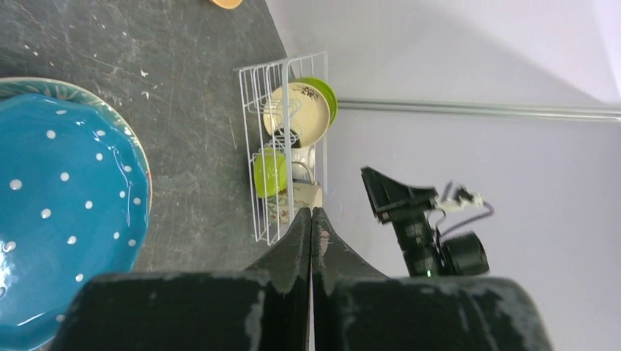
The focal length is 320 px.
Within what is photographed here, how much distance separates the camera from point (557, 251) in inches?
31.06

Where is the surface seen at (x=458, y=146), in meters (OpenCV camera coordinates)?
(0.422, -0.089, 0.933)

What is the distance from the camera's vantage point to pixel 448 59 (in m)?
0.812

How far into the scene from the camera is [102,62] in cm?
32.2

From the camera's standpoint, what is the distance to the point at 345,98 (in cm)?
102.9

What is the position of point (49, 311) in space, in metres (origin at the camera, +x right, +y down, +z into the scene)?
(-0.225, 0.114, 0.266)

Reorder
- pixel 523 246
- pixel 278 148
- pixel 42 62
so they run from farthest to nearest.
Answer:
pixel 523 246, pixel 278 148, pixel 42 62

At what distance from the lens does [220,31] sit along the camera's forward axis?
0.524 metres

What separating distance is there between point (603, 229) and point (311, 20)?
0.889 metres

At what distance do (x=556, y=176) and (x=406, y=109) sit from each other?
1.477 ft

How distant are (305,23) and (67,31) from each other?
56.8 centimetres

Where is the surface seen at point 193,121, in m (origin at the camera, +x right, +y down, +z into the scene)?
(-0.184, -0.083, 0.477)

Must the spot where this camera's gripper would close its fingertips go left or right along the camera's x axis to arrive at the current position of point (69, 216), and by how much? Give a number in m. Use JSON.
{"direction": "left", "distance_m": 0.214}

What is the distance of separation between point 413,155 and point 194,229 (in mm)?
677

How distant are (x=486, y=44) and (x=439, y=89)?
191mm

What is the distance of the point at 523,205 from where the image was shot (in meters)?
0.840

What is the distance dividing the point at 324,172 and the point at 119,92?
0.665m

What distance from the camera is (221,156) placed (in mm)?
564

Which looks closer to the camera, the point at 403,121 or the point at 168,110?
the point at 168,110

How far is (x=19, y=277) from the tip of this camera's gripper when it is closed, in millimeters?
250

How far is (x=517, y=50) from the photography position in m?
0.755

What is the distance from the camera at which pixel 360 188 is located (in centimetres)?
94.7

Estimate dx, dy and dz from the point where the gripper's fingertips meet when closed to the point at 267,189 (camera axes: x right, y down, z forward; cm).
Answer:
(-9.6, 0.7, 50.5)

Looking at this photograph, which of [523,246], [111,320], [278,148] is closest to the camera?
[111,320]

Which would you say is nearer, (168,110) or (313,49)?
(168,110)

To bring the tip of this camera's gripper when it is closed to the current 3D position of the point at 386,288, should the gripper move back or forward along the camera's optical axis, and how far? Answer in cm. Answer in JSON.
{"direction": "back", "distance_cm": 11.7}

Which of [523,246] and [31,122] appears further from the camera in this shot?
[523,246]
